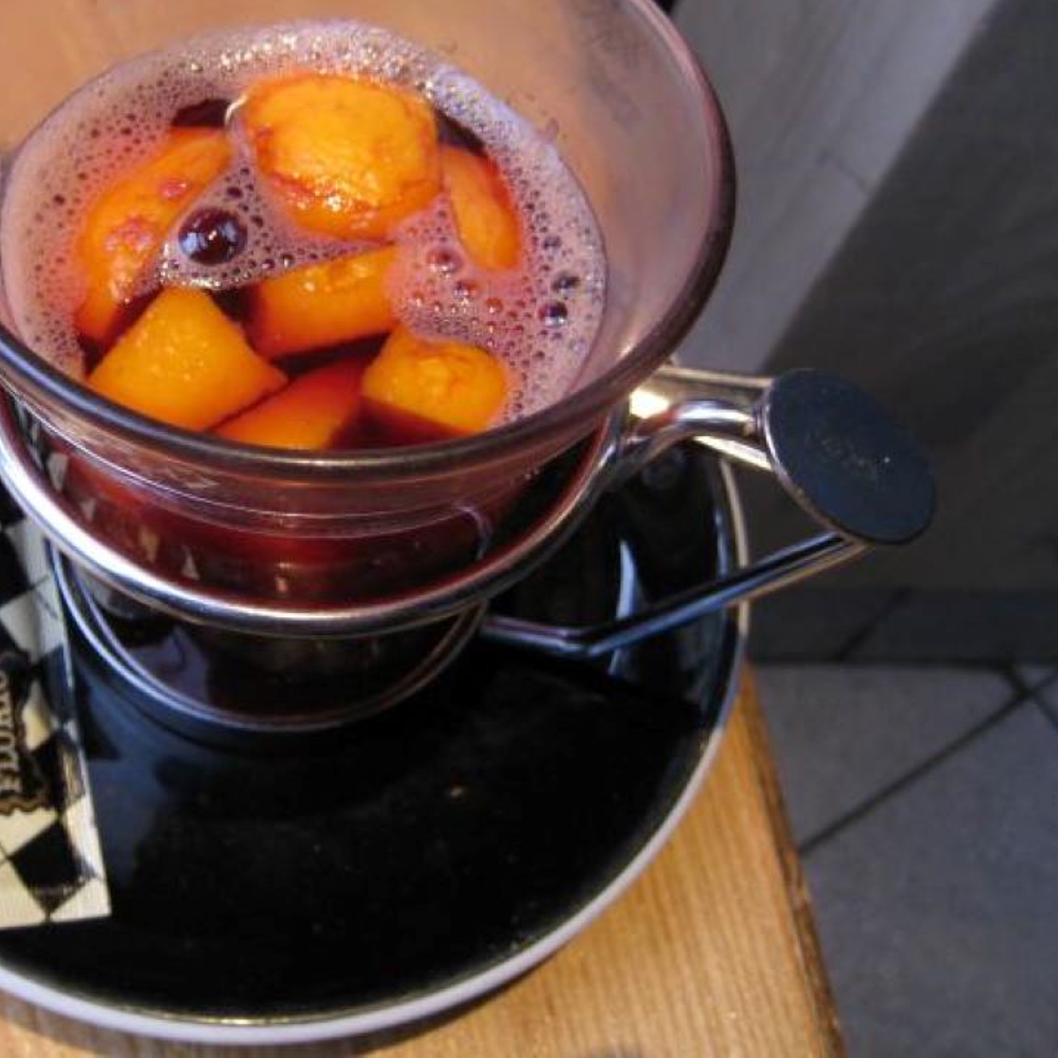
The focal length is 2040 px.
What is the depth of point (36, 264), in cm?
23.4
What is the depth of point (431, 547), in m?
0.226
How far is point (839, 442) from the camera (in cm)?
21.5
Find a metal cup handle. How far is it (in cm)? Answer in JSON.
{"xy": [778, 445], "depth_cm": 21.5}
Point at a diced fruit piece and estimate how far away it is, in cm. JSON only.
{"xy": [140, 224], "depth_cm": 23.4}
